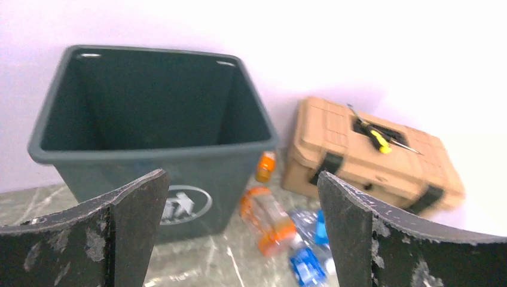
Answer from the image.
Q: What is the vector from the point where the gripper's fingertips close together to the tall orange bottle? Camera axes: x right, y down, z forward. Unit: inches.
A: (1.4, 5.7, 16.4)
